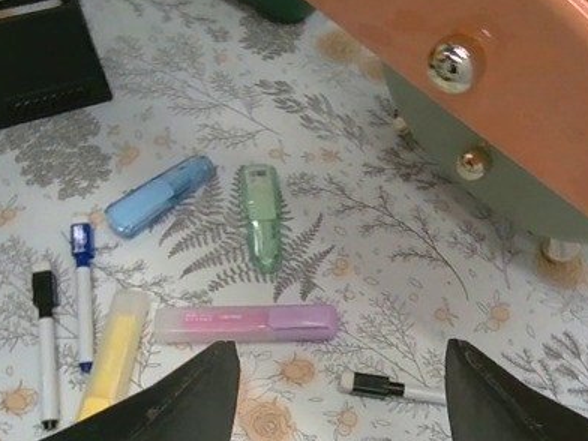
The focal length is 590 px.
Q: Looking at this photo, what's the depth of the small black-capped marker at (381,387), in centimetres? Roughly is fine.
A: 36 cm
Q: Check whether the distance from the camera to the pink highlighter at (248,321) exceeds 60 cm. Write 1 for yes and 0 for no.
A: 0
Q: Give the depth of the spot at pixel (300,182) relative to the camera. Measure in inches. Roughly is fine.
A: 18 in
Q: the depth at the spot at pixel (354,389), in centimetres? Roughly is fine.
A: 36 cm
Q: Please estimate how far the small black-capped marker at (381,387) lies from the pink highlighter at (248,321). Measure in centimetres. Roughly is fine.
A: 10 cm
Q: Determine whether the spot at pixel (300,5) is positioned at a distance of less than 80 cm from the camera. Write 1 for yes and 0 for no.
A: 1
